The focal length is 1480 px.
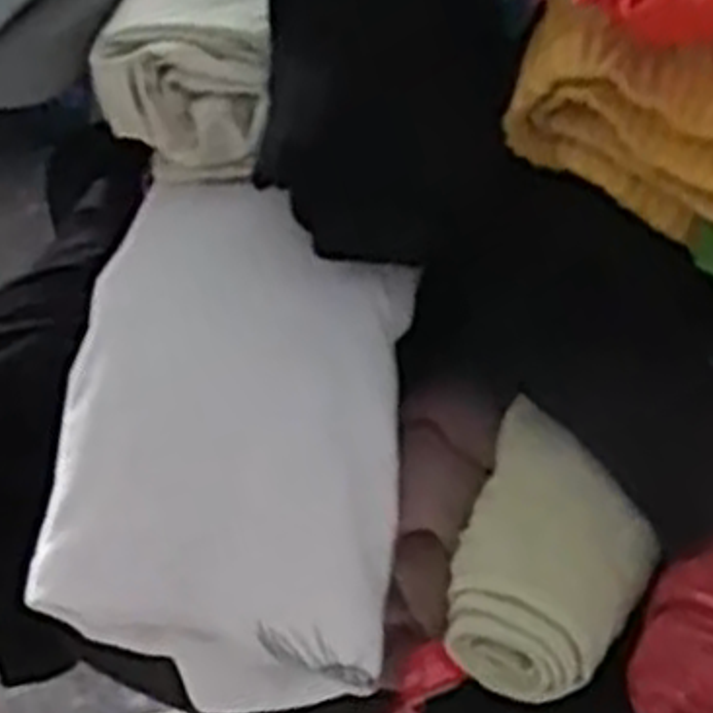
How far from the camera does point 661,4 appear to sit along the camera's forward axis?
45.9 centimetres

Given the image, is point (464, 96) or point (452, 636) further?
point (464, 96)

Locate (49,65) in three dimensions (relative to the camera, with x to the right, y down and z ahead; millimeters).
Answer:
(-121, -115, 588)

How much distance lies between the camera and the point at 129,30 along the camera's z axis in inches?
22.27

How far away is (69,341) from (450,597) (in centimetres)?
18.2

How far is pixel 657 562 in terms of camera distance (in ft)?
1.657

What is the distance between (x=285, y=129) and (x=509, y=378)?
119 mm

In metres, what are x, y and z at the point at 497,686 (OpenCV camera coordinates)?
(0.047, 0.109, 0.488)

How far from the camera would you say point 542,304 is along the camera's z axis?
53.7 centimetres

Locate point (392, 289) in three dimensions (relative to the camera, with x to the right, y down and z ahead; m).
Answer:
(0.013, -0.025, 0.544)

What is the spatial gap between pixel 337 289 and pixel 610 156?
0.348ft

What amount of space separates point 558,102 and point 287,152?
0.096m

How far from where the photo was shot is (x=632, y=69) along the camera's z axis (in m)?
0.505

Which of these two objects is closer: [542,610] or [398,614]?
[542,610]

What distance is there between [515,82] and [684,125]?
6.6 cm

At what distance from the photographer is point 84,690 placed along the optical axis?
1081mm

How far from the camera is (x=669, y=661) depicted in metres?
0.468

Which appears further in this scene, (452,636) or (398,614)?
(398,614)

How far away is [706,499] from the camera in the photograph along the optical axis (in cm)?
50.8

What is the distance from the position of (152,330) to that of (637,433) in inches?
6.81

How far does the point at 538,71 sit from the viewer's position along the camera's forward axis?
1.721 feet
